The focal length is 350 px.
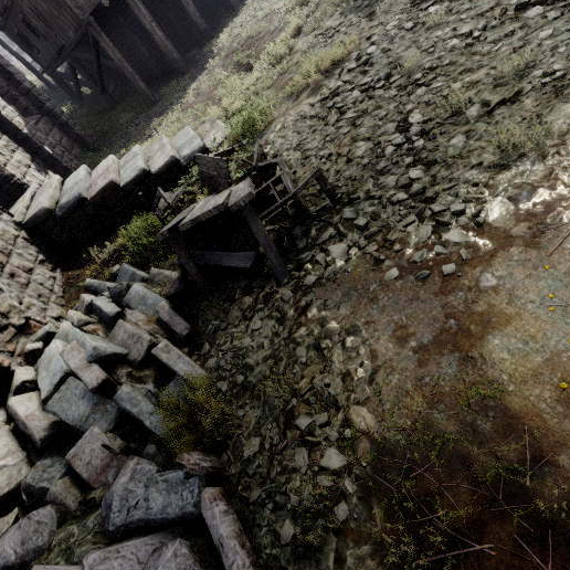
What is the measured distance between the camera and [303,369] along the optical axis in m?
3.65

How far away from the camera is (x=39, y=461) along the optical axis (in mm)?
4048

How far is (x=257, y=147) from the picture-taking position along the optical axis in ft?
19.2

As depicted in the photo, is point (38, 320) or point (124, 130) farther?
point (124, 130)

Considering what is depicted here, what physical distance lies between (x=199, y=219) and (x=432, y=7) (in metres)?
5.91

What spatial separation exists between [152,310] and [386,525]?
4.21m

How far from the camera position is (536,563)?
2096 millimetres

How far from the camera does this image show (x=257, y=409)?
3685 millimetres

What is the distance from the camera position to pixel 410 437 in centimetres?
277

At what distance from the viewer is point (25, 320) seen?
5.51 meters

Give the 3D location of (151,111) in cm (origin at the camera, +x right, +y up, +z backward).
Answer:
(-623, 815, -1603)

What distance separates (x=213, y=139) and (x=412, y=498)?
8553 millimetres

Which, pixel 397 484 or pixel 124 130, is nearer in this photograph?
pixel 397 484

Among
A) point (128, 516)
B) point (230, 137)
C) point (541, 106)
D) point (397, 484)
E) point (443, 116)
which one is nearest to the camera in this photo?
point (397, 484)

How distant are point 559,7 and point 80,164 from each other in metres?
14.0

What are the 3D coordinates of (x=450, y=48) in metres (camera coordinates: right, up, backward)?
(2.52, 3.64, -5.35)

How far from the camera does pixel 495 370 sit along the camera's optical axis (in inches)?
107

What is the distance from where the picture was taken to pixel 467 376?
9.17 ft

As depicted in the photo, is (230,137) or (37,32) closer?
(230,137)

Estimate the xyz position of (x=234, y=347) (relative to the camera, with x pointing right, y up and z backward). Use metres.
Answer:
(-0.62, -0.76, -4.36)

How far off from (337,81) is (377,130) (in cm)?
243

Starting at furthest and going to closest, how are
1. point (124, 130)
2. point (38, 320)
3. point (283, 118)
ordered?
point (124, 130) → point (283, 118) → point (38, 320)

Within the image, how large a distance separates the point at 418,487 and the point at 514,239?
2222 millimetres
